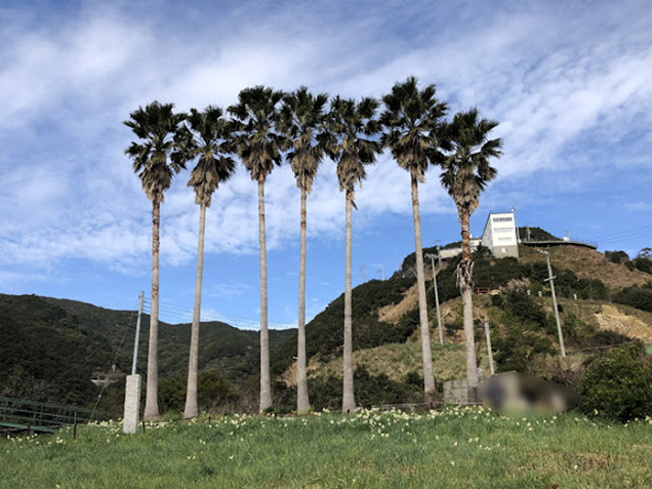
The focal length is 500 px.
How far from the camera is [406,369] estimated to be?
185ft

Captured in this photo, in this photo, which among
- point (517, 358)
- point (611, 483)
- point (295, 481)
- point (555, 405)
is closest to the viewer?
point (611, 483)

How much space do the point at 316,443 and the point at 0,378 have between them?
48.7 metres

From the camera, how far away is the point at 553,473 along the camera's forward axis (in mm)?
7641

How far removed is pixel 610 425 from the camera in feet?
38.6

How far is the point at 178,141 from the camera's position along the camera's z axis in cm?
3356

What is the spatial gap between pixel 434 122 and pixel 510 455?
2345 centimetres

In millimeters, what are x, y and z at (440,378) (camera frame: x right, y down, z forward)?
(11702, 13733, 50972)

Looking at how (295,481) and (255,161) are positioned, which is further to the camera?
(255,161)

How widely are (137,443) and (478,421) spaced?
9707 mm

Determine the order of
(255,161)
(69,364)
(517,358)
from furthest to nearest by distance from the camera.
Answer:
1. (69,364)
2. (517,358)
3. (255,161)

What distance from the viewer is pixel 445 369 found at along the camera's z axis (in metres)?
52.9

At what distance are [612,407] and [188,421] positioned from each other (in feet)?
54.5

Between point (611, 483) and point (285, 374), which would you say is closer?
point (611, 483)

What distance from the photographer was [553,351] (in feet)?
173

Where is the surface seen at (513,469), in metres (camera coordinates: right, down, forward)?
(3.04, 3.65, 8.09)

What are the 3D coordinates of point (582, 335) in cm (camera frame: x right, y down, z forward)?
(3404, 1208, 6600)

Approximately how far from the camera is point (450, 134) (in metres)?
29.2

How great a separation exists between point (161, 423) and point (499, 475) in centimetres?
1687

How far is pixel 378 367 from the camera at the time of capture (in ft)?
192

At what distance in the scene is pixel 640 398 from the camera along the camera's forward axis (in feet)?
39.8

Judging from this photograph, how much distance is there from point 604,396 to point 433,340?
6115cm

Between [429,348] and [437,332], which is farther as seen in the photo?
[437,332]
